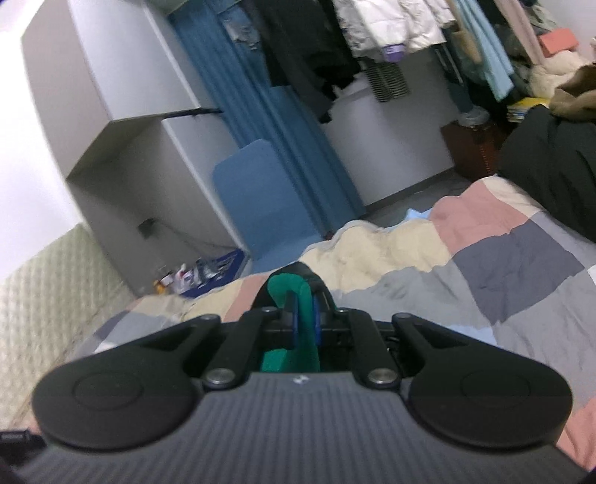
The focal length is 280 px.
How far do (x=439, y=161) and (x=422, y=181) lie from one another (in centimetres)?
24.1

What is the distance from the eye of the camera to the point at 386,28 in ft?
2.857

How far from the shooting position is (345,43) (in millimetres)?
1184

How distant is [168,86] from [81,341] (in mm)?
1410

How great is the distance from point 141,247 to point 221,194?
55.1 centimetres

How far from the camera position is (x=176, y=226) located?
1.455 m

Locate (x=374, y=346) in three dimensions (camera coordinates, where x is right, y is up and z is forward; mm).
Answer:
(20, -31, 68)

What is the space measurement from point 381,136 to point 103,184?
2.021 metres

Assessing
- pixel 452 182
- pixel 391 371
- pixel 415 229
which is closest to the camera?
pixel 391 371

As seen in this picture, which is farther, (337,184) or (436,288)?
(337,184)

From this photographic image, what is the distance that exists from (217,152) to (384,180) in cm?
138.2

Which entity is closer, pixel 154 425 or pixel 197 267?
pixel 154 425

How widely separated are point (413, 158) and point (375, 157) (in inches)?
13.06

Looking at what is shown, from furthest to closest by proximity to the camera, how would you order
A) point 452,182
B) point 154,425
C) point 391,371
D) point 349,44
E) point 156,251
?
point 452,182, point 156,251, point 349,44, point 391,371, point 154,425

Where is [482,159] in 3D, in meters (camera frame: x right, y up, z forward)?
(1.236, 0.491, 1.551)

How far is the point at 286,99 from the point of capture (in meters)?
1.955

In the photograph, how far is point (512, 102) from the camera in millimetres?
1137

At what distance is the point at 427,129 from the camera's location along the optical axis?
2.026 meters

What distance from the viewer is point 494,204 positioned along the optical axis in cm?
44.9

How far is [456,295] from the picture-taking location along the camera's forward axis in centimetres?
34.6

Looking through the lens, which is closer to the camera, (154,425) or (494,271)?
(154,425)

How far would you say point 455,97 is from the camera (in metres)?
1.829

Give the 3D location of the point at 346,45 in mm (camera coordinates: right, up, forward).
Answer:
(236, 984, 1204)
